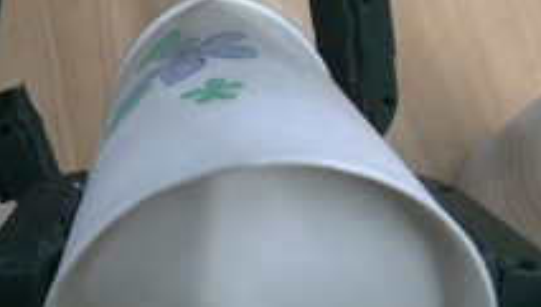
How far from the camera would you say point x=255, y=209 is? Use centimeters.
6.8
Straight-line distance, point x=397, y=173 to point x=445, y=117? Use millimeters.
190
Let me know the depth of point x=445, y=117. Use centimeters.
24.7
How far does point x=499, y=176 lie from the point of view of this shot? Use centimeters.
20.3
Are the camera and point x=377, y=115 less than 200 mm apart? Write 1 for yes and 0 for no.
1
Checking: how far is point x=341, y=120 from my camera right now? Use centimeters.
7.6
